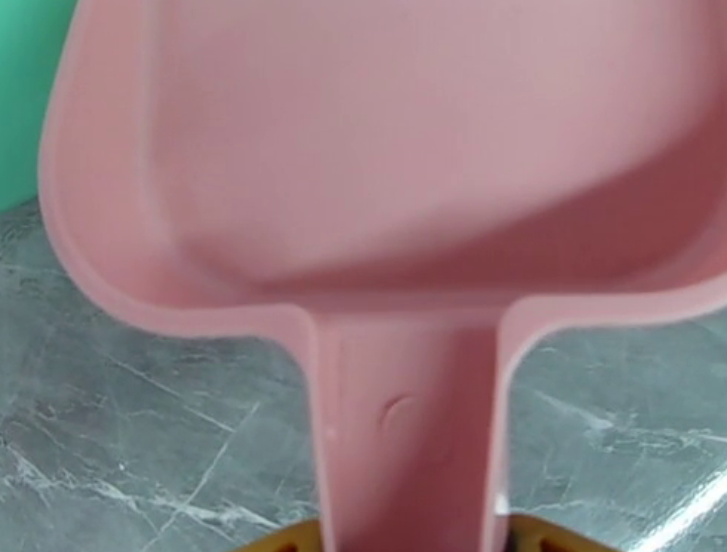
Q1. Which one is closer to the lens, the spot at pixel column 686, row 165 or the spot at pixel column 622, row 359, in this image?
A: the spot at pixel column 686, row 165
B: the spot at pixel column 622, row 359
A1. A

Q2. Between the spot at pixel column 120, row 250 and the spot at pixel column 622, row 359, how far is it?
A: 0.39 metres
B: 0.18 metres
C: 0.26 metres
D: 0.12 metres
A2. C

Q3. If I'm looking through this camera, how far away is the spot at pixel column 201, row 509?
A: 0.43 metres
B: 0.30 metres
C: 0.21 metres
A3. B

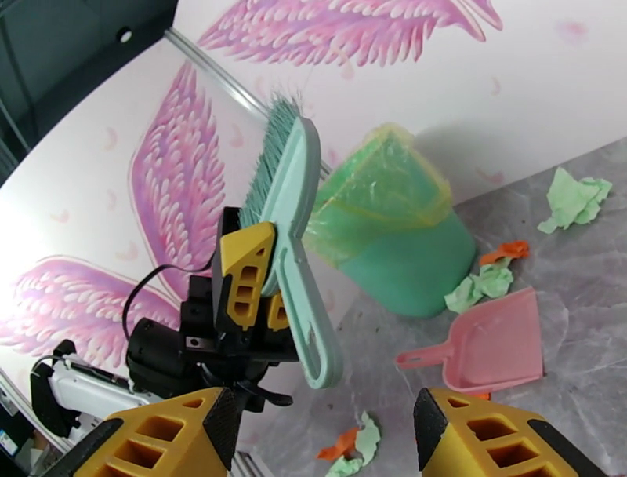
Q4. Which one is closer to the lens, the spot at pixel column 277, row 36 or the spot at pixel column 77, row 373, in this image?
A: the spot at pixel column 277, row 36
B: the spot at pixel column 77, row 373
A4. B

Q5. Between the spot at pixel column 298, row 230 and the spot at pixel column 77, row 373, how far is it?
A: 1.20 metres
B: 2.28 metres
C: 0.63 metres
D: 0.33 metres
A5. D

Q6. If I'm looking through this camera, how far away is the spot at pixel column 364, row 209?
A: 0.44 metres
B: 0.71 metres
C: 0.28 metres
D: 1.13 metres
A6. A

